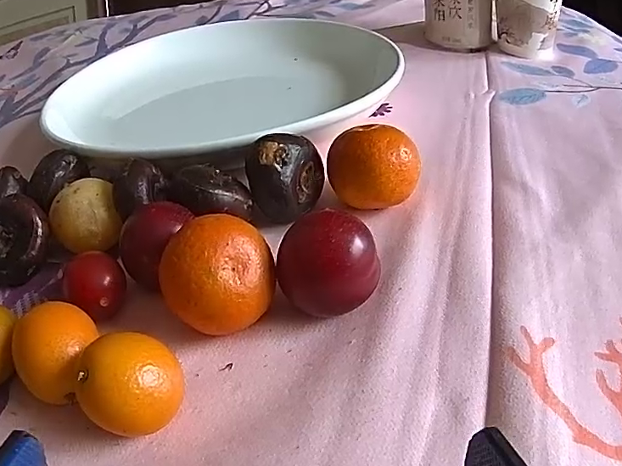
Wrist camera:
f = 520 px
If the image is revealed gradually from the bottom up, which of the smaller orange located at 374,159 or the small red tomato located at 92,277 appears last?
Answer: The smaller orange.
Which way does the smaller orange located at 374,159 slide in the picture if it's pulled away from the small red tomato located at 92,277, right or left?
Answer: Right.
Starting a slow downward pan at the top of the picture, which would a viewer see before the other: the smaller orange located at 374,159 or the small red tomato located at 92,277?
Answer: The smaller orange.
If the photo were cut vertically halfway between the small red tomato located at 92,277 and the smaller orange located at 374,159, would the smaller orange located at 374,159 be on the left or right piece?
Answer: Right.
